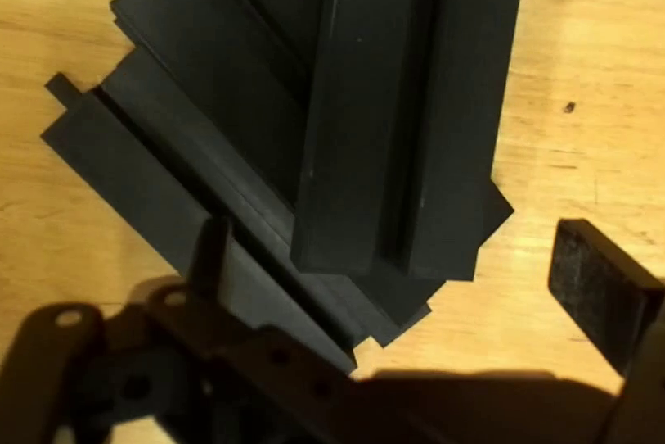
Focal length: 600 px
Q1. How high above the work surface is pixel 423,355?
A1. 0.0 cm

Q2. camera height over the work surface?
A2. 22.6 cm

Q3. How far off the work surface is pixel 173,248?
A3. 1.5 cm

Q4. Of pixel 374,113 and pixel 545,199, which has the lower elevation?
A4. Pixel 545,199

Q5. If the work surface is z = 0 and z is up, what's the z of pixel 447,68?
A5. 3.9 cm

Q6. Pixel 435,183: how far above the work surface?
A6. 4.1 cm

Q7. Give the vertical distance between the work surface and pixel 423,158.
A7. 3.9 cm

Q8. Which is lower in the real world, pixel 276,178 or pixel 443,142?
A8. Pixel 276,178

